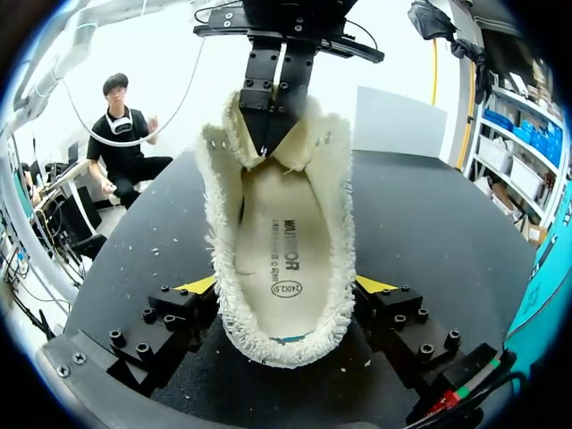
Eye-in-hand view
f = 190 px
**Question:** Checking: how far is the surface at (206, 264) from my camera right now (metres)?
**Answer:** 0.139 m

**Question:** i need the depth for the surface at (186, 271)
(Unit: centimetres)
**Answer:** 13.2 cm

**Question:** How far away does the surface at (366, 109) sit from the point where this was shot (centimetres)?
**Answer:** 31.8 cm

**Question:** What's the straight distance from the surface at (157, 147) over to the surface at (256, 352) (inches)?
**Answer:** 73.2 in

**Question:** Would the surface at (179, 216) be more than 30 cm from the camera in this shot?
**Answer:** no

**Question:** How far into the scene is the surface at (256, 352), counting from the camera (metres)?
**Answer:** 0.065 m

